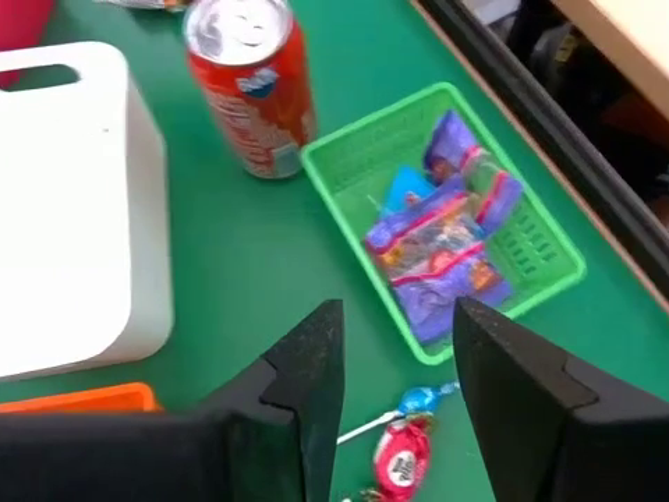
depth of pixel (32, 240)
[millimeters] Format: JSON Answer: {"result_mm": 303}
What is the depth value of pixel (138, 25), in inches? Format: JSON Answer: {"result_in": 15.5}
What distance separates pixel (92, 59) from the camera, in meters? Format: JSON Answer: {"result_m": 0.288}
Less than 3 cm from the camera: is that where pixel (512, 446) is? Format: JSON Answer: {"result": false}
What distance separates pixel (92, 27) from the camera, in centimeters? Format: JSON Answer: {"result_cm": 39.5}
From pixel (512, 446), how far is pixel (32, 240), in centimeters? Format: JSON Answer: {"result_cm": 32.5}
